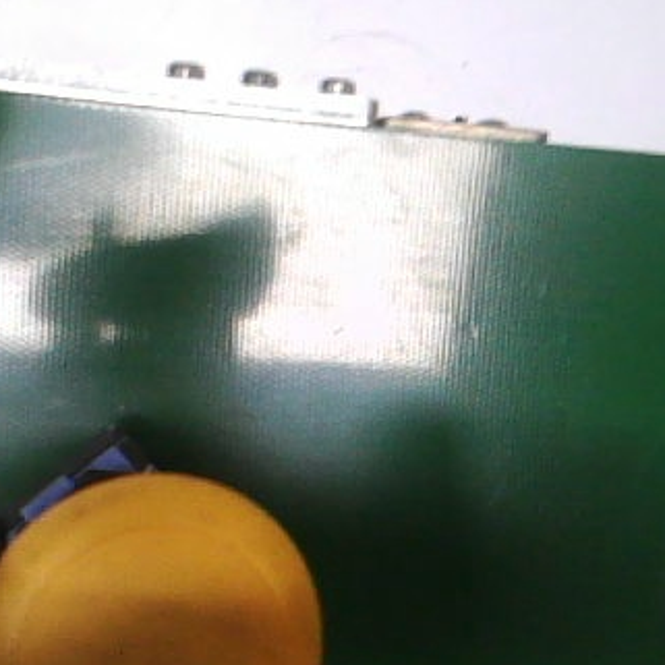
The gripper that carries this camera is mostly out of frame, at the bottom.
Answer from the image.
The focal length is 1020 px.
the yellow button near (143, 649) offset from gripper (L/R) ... left 1.9 centimeters
